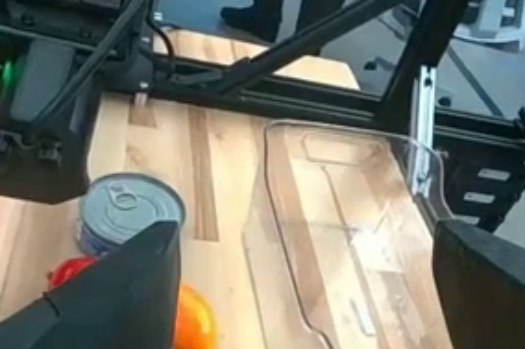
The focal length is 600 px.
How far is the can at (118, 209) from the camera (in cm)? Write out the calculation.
Physical span: about 8.4 cm
Endpoints: (79, 225), (172, 189)
Span in pixels = sqrt((172 - 79)^2 + (225 - 189)^2) = 100 px
Depth = focal length * physical span / span in pixels = 600 * 8.4 / 100 = 50.4 cm
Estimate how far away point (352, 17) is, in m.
0.660
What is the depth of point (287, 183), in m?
0.624
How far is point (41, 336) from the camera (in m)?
0.064
